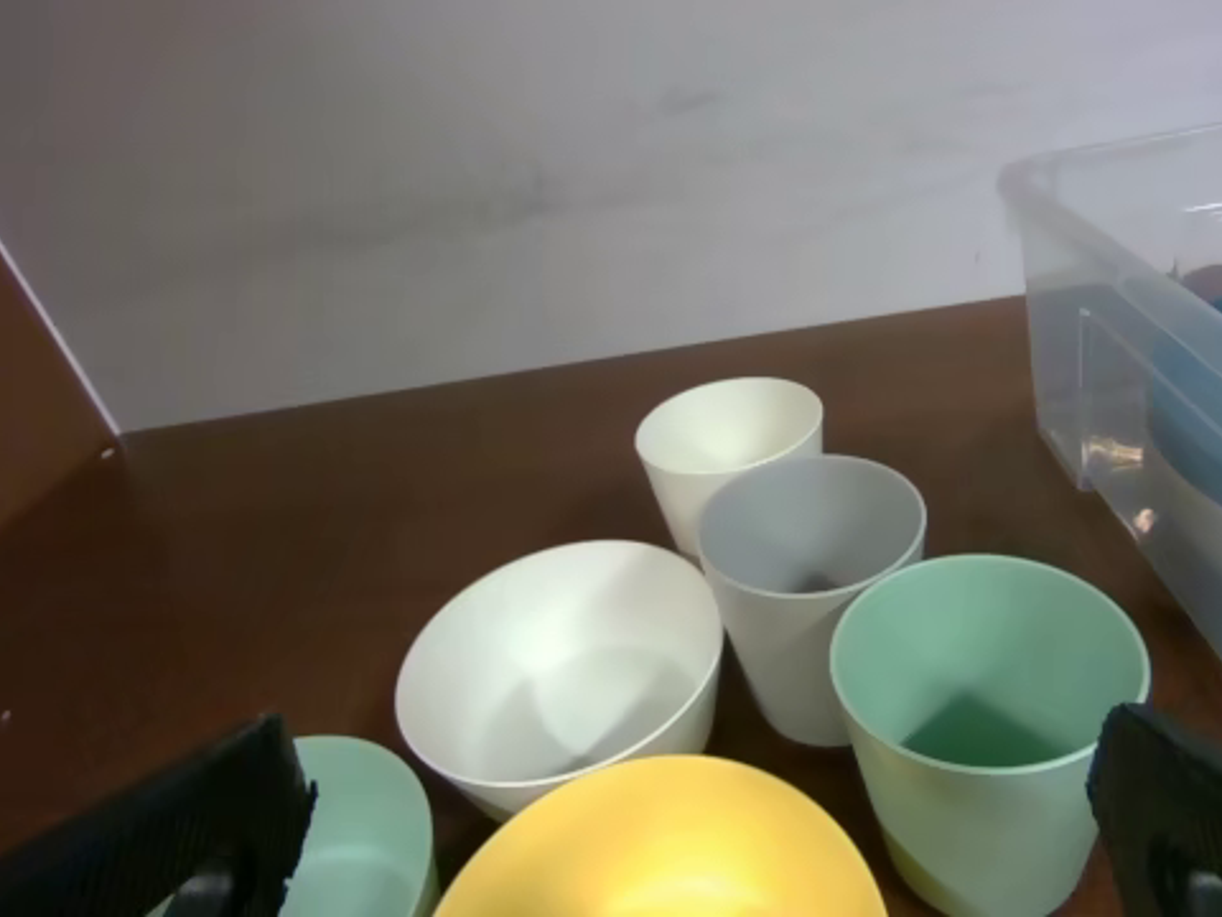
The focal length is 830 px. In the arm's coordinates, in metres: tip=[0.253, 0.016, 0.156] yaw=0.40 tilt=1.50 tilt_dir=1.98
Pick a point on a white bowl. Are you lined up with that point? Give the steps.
White bowl: pixel (566, 658)
Spot straight below the gripper: below the image
Offset right in the image ≈ -0.091 m
Offset up in the image ≈ 0.199 m
Image right, in the arm's axes = (cos(yaw), sin(yaw)) = (cos(0.40), sin(0.40)) = (0.921, 0.389)
Image up, in the arm's axes = (-sin(yaw), cos(yaw)) = (-0.389, 0.921)
Move = offset right * image right + offset up * image up = -0.091 * (0.921, 0.389) + 0.199 * (-0.389, 0.921) = (-0.161, 0.148) m
Target = tip + move = (0.253, 0.016) + (-0.161, 0.148) = (0.092, 0.164) m
Distance to move = sqrt((-0.161)^2 + 0.148^2) = 0.219 m
Lined up (within 0.02 m)? 0.219 >= 0.02, so no
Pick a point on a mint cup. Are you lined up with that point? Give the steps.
Mint cup: pixel (986, 650)
Spot straight below the gripper: below the image
Offset right in the image ≈ 0.068 m
Offset up in the image ≈ 0.124 m
Image right, in the arm's axes = (cos(yaw), sin(yaw)) = (cos(0.40), sin(0.40)) = (0.921, 0.389)
Image up, in the arm's axes = (-sin(yaw), cos(yaw)) = (-0.389, 0.921)
Move = offset right * image right + offset up * image up = 0.068 * (0.921, 0.389) + 0.124 * (-0.389, 0.921) = (0.014, 0.141) m
Target = tip + move = (0.253, 0.016) + (0.014, 0.141) = (0.267, 0.157) m
Distance to move = sqrt(0.014^2 + 0.141^2) = 0.142 m
Lined up (within 0.02 m)? 0.142 >= 0.02, so no
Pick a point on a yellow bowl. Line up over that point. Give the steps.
Yellow bowl: pixel (681, 831)
Spot straight below the gripper: below the image
Offset right in the image ≈ -0.031 m
Offset up in the image ≈ 0.090 m
Image right, in the arm's axes = (cos(yaw), sin(yaw)) = (cos(0.40), sin(0.40)) = (0.921, 0.389)
Image up, in the arm's axes = (-sin(yaw), cos(yaw)) = (-0.389, 0.921)
Move = offset right * image right + offset up * image up = -0.031 * (0.921, 0.389) + 0.090 * (-0.389, 0.921) = (-0.064, 0.071) m
Target = tip + move = (0.253, 0.016) + (-0.064, 0.071) = (0.189, 0.087) m
Distance to move = sqrt((-0.064)^2 + 0.071^2) = 0.096 m
Lined up before moving (within 0.02 m)? 0.096 >= 0.02, so no
